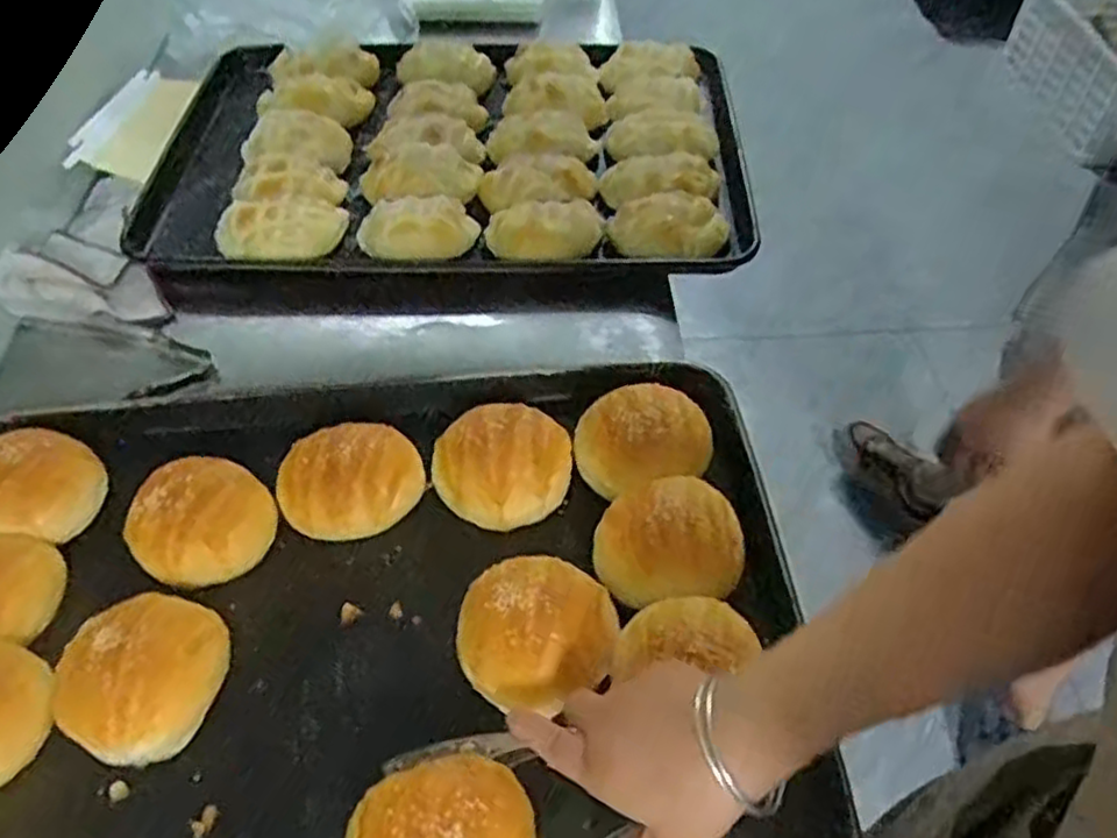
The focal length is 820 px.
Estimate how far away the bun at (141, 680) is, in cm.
49.7
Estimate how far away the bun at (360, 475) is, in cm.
57.5
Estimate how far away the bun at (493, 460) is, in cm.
59.0
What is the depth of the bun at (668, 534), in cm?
54.0
